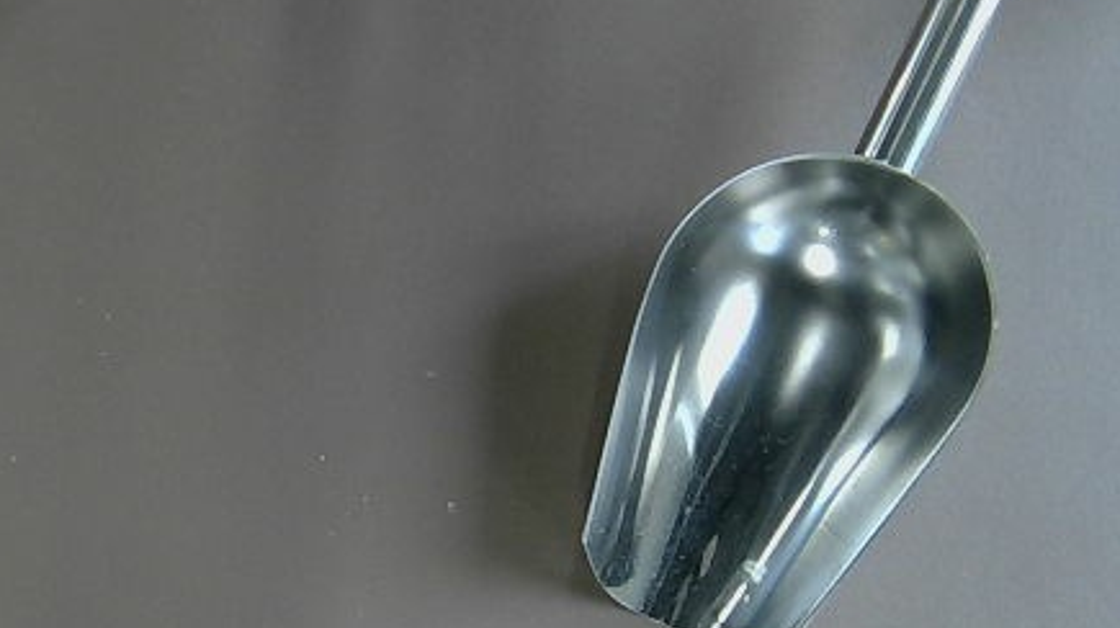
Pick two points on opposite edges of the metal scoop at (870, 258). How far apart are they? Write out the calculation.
Actual size ≈ 8.3 cm
Opposite edges: (749, 170), (988, 344)
Apparent size = √((988 − 749)² + (344 − 170)²) = 296 px
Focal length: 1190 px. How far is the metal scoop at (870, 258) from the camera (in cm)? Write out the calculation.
Distance = focal length × actual size / apparent size = 1190 × 8.3 / 296 = 33.4 cm
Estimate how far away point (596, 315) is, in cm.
37.9
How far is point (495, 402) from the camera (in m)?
0.38
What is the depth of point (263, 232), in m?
0.38
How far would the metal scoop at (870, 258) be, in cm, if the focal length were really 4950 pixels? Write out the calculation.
Distance = focal length × actual size / apparent size = 4950 × 8.3 / 296 = 138.8 cm
